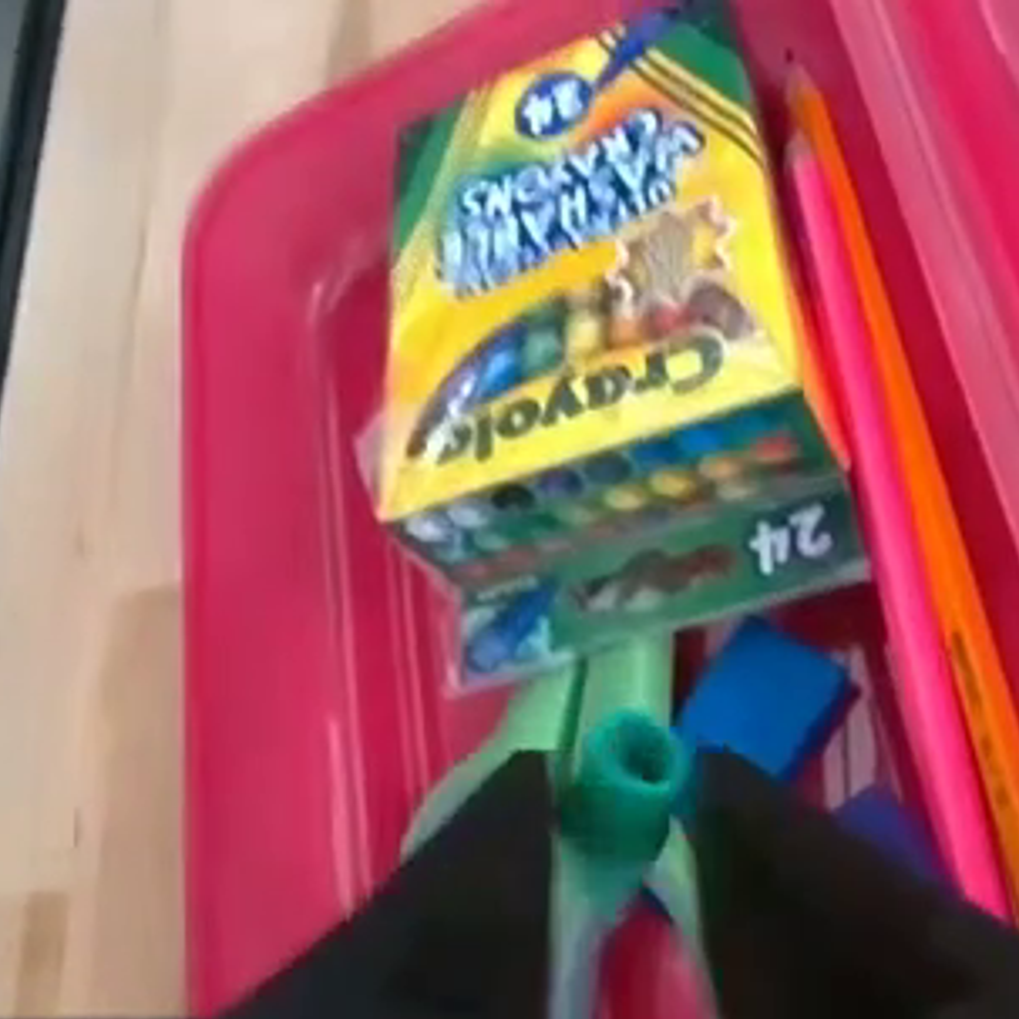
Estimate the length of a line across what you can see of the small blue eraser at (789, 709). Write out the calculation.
Real span ≈ 2.3 cm
Edge pixels: (703, 668), (837, 732)
Span in the image = √((837 − 703)² + (732 − 668)²) = 148 px
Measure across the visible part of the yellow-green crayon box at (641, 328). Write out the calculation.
Real span ≈ 7.2 cm
Edge pixels: (388, 393), (792, 291)
Span in the image = √((792 − 388)² + (393 − 291)²) = 417 px
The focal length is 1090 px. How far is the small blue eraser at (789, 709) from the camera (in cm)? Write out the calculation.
Distance = focal length × real span / span in the image = 1090 × 2.3 / 148 = 16.9 cm
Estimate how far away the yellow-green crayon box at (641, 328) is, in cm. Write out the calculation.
Distance = focal length × real span / span in the image = 1090 × 7.2 / 417 = 18.8 cm
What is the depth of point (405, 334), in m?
0.198
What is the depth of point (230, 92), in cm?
29.9
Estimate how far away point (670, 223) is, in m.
0.178
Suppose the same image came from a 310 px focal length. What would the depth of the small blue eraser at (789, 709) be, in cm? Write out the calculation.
Distance = focal length × real span / span in the image = 310 × 2.3 / 148 = 4.8 cm
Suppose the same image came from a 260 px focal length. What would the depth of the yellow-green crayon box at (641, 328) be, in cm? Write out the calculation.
Distance = focal length × real span / span in the image = 260 × 7.2 / 417 = 4.5 cm
